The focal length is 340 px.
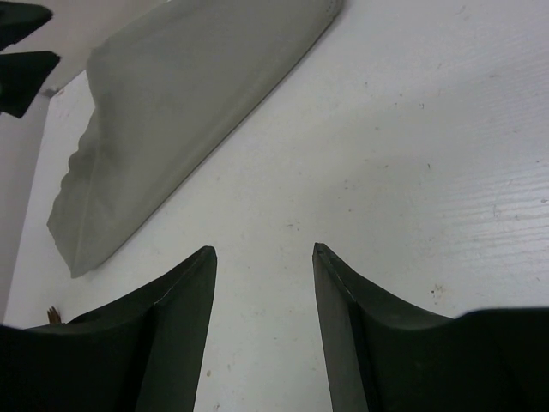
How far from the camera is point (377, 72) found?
25.2 centimetres

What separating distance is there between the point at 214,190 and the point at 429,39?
0.214 meters

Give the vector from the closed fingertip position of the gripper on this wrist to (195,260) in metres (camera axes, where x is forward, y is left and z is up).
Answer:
(-0.027, 0.024, 0.001)

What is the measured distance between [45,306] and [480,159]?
0.584m

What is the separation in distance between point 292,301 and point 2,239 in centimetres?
69.1

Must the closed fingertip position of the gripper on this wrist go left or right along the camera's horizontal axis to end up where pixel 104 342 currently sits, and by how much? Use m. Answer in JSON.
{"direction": "left", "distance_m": 0.022}

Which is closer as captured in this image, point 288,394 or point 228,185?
point 288,394

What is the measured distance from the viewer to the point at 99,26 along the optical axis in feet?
1.835

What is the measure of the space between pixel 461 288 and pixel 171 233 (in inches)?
10.54

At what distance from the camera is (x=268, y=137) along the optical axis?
30.3 centimetres

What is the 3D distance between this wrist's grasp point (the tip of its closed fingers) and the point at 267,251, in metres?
0.127

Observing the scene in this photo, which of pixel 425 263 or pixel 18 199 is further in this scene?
pixel 18 199

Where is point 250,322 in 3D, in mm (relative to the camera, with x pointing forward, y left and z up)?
(269, 20, -90)

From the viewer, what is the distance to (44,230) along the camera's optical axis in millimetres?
572

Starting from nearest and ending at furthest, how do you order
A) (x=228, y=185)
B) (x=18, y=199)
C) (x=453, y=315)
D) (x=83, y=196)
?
(x=453, y=315)
(x=228, y=185)
(x=83, y=196)
(x=18, y=199)

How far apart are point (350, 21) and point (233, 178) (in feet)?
0.543

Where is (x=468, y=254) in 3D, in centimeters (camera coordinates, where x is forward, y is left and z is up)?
(19.0, -10.9, -2.6)

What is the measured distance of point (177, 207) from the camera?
0.355 m

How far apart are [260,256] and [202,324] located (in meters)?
0.158

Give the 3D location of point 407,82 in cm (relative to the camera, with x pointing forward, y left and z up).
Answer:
(23.6, -9.2, 8.8)

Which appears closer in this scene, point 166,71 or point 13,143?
point 166,71

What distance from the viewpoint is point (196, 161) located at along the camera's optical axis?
0.349 meters

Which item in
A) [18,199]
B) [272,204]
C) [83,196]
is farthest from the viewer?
[18,199]

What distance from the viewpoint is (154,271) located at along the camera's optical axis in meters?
0.359

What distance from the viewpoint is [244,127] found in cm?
32.5

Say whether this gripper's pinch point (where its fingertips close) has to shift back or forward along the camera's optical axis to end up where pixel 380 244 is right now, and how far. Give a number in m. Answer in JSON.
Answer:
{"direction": "forward", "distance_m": 0.072}

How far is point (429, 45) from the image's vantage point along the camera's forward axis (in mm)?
232
